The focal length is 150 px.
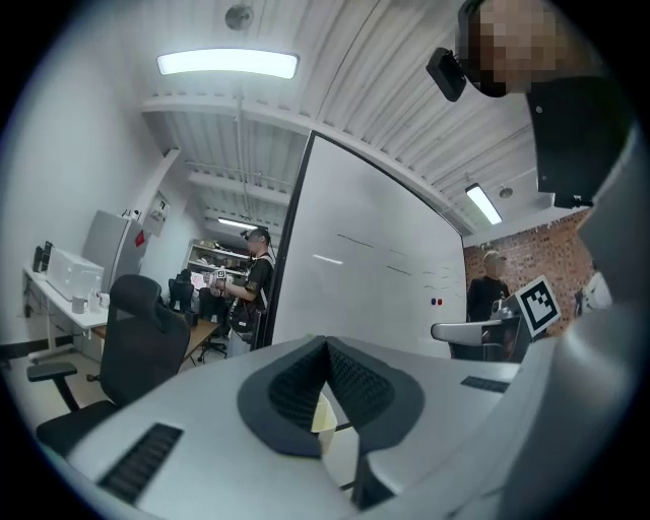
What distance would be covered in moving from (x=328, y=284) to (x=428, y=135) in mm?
2142

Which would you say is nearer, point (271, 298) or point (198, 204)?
point (271, 298)

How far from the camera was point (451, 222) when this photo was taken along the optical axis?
9.156ft

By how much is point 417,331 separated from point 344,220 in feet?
1.629

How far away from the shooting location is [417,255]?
0.581 m

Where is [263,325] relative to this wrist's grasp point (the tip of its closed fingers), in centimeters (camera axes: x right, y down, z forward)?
(-13.5, 8.3, 17.6)

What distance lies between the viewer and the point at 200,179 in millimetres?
2257

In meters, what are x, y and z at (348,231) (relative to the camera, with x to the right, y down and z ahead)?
(0.067, -0.080, 0.432)

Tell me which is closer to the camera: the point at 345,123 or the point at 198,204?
the point at 345,123

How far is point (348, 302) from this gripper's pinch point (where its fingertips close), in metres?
0.289

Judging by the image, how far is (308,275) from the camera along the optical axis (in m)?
0.353

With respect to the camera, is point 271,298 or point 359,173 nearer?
point 271,298

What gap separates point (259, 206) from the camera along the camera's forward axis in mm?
3333

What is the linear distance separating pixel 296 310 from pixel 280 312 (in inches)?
1.33

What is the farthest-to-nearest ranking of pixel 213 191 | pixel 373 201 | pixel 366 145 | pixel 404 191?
1. pixel 213 191
2. pixel 366 145
3. pixel 404 191
4. pixel 373 201

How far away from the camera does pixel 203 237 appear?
3.833 m

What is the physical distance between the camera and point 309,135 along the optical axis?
444 mm

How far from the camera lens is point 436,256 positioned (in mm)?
666

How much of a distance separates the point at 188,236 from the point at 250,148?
9.274 feet

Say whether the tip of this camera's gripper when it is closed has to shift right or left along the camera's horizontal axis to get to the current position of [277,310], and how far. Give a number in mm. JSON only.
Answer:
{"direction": "left", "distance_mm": 109}

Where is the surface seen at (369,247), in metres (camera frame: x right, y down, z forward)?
(0.134, -0.036, 0.457)

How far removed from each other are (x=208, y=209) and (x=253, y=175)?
95.95 inches

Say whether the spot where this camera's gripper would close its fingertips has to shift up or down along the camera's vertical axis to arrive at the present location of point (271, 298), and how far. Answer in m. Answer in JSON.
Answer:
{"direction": "down", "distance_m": 0.029}

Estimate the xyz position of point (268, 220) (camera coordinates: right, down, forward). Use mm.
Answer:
(-1552, -1041, 3971)

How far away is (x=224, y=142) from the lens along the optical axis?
5.512 ft

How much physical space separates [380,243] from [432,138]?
1952 mm

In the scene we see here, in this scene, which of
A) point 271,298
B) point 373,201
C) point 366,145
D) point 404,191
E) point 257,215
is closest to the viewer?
point 271,298
